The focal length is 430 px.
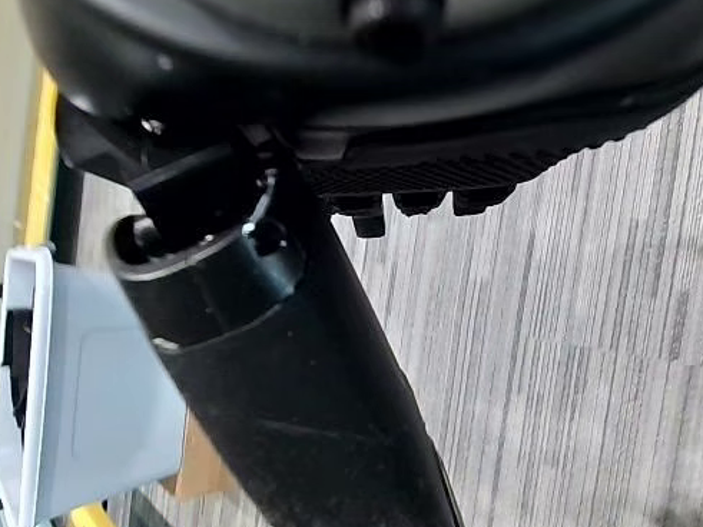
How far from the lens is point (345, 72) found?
0.175 feet

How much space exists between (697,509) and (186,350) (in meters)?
0.67

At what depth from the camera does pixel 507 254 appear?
71.0cm

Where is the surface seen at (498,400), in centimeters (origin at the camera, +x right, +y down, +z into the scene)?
(24.1, 22.4, 68.2)

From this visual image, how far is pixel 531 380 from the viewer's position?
648 mm

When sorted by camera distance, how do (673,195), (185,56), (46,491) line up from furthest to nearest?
(46,491)
(673,195)
(185,56)

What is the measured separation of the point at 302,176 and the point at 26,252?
110.7 centimetres

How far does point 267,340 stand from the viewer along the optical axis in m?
0.07

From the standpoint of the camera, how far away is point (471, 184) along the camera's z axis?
0.265ft

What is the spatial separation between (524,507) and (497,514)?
51mm

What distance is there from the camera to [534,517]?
0.61 meters

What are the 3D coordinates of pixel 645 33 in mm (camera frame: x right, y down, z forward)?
(33, -25, 49)

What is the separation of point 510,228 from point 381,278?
296 mm

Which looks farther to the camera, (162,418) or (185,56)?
(162,418)

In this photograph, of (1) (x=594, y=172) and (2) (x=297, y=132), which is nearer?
(2) (x=297, y=132)

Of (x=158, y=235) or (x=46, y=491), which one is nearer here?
(x=158, y=235)

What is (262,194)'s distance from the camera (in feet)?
0.21

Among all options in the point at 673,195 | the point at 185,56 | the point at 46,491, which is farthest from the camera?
the point at 46,491

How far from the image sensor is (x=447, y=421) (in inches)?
29.42

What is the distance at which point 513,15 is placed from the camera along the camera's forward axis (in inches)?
1.92

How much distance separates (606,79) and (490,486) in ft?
2.47

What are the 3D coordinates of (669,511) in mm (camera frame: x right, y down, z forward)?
(396, 309, 500)

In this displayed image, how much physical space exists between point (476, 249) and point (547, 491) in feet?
1.31
